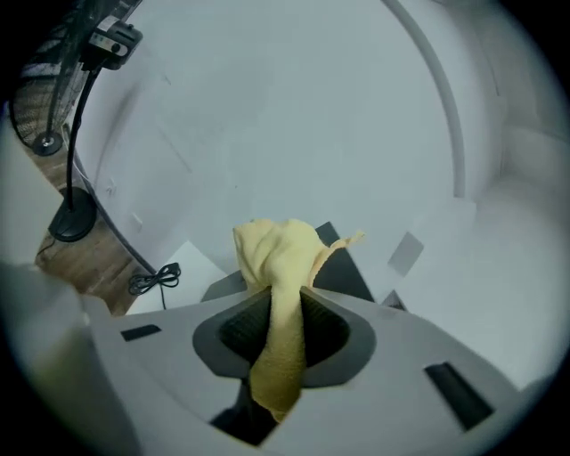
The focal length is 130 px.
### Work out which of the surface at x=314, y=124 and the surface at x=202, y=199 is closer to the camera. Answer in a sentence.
The closer one is the surface at x=314, y=124.

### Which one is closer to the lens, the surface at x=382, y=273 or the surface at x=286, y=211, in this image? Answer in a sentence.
That would be the surface at x=286, y=211.

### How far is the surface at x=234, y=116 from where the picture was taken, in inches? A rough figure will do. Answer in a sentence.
I'd estimate 15 in.

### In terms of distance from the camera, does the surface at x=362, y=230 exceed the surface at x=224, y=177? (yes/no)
Yes.

